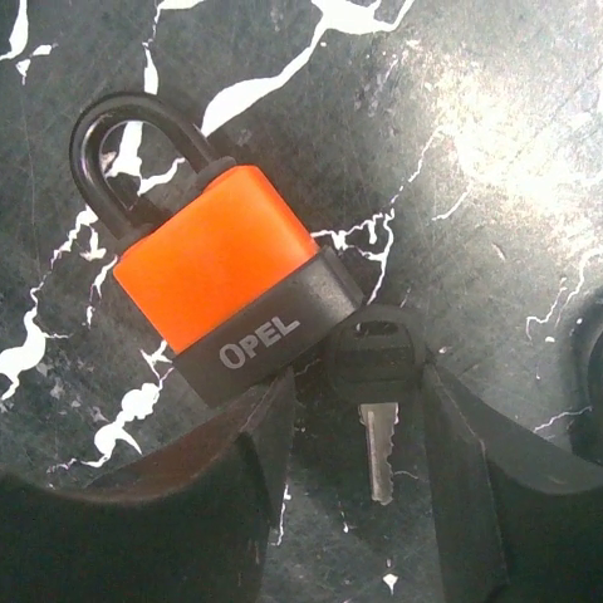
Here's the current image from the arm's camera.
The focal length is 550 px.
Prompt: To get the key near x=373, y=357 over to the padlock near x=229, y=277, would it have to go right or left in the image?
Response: Left.

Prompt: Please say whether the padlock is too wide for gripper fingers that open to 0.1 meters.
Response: No.

